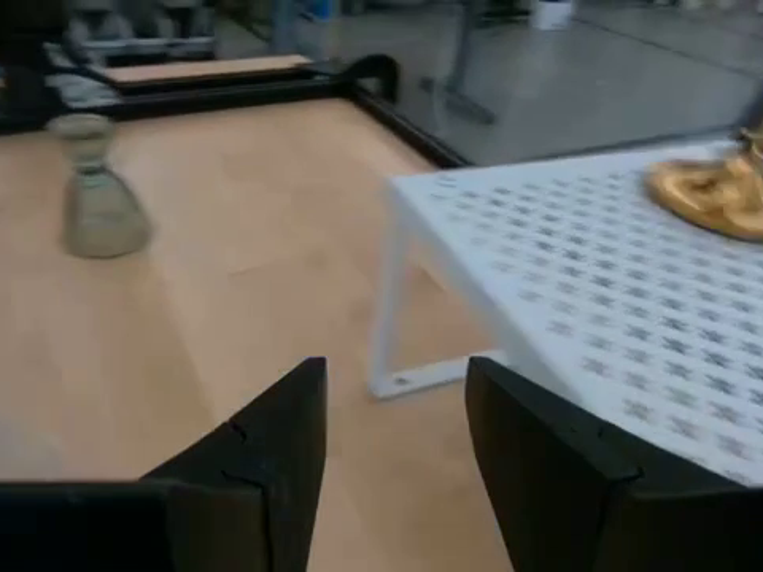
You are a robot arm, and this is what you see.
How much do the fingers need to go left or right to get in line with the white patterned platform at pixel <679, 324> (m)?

right 0.098 m

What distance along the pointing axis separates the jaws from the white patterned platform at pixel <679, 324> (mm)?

approx. 55 mm

